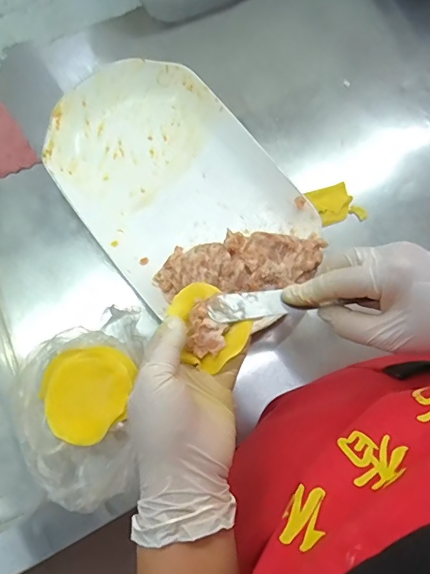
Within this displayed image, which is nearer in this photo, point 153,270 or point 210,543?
point 210,543

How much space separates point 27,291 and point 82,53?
0.323 metres

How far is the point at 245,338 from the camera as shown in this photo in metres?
0.344

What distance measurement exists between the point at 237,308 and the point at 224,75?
1.130 ft

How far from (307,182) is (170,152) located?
0.533 feet

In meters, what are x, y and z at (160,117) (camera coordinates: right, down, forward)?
(-0.065, -0.199, 0.545)

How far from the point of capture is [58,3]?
60.0cm

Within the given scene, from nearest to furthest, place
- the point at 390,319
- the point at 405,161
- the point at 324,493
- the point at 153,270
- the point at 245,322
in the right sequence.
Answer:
1. the point at 324,493
2. the point at 390,319
3. the point at 245,322
4. the point at 153,270
5. the point at 405,161

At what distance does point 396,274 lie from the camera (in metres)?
0.302

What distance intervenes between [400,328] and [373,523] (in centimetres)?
13.6

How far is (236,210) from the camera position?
514mm

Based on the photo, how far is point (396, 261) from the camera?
30.8 cm

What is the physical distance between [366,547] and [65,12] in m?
0.670

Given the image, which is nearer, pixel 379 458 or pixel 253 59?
pixel 379 458

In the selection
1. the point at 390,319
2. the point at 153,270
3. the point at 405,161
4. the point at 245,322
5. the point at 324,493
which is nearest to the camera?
the point at 324,493

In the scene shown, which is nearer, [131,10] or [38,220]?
[38,220]

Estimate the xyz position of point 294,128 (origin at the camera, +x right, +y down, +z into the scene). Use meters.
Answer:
(0.095, -0.190, 0.557)

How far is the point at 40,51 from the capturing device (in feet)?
1.958

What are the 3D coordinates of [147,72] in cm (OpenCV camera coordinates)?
(-7.9, -25.0, 54.1)

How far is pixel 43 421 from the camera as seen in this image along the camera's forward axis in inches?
15.95

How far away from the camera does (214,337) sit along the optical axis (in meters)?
0.344

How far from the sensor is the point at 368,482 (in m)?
0.264

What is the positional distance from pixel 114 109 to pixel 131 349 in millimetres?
294
